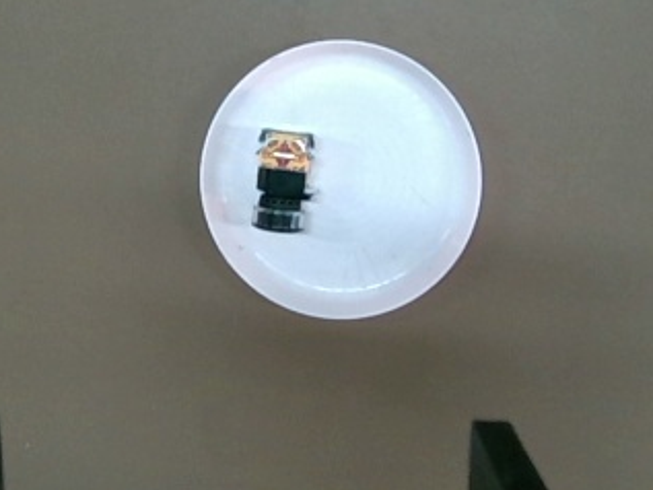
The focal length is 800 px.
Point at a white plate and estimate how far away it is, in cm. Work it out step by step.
Position in the image: (398, 171)
Endpoints: (200, 180), (480, 180)
Apparent size = 480 − 200 = 280 px
Real size ≈ 18.4 cm
Depth = focal length × real size ÷ apparent size = 800 × 18.4 ÷ 280 = 52.6 cm
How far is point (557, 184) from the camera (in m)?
0.526
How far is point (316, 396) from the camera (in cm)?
55.8
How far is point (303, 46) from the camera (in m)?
0.517
